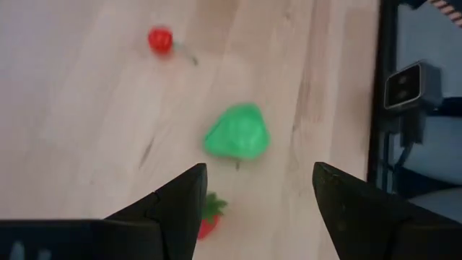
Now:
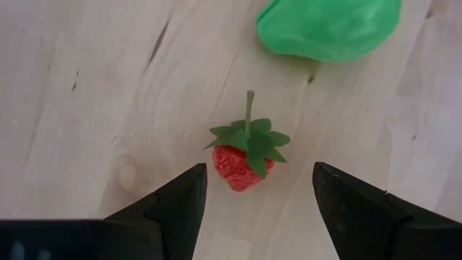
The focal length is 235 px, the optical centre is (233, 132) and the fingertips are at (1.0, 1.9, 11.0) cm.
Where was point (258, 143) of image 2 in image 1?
[210, 206]
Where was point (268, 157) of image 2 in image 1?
[214, 214]
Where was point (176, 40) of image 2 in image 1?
[158, 150]
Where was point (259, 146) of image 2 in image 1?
[210, 208]
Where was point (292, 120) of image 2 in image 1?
[230, 191]
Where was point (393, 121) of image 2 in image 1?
[288, 187]
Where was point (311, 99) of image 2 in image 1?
[239, 179]
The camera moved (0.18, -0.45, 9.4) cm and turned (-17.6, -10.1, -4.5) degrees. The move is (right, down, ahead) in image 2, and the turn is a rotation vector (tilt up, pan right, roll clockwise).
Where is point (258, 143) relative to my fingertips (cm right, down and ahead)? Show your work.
Same point in image 1: (210, 206)
Lens distortion: small, but there's too little parallax to triangulate reliably
Depth by eye: about 11.3 cm
Right of the camera = (x - centre x) * depth / focal length = (258 - 233) * 11.3 / 235 = 1.2 cm
Down from the camera = (y - centre y) * depth / focal length = (143 - 132) * 11.3 / 235 = 0.5 cm
Offset = (right, down, depth) - fingertips = (1.2, 0.5, 11.3) - (1.0, 1.9, 11.0) = (0.2, -1.4, 0.3) cm
Between the fingers? maybe
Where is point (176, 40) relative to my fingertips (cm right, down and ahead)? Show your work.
Same point in image 1: (158, 150)
Lens distortion: small
Corrected for the turn = (158, 150) rotated by (17.6, 10.1, 4.5) degrees = (202, 73)
Shift in y = 73 - 40 = 33 px
Pixels from centre = 73 - 132 = -59 px
Depth = (focal length * move down - pixels from centre * move ahead) / shift = (235 * (-0.45) - (-59) * 9.4) / 33 = (-105.75 - (-554.6)) / 33 = 448.85 / 33 = 13.6 cm
Right of the camera = (x - centre x) * depth / focal length = (176 - 233) * 13.6 / 235 = -3.3 cm
Down from the camera = (y - centre y) * depth / focal length = (40 - 132) * 13.6 / 235 = -5.3 cm
Offset = (right, down, depth) - fingertips = (-3.3, -5.3, 13.6) - (1.0, 1.9, 11.0) = (-4.3, -7.2, 2.6) cm
Between the fingers? no
